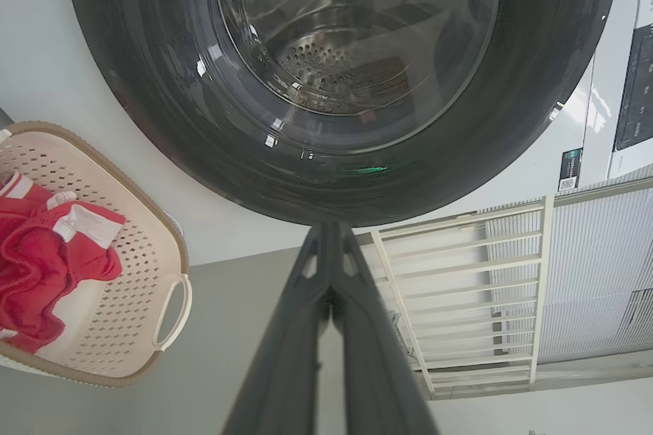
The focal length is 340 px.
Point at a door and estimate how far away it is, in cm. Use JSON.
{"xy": [162, 94], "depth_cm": 40.7}
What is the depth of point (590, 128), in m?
0.431
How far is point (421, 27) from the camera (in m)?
0.396
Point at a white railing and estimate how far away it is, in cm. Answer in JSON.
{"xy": [476, 282], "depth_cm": 179.1}
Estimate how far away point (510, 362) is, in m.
2.146
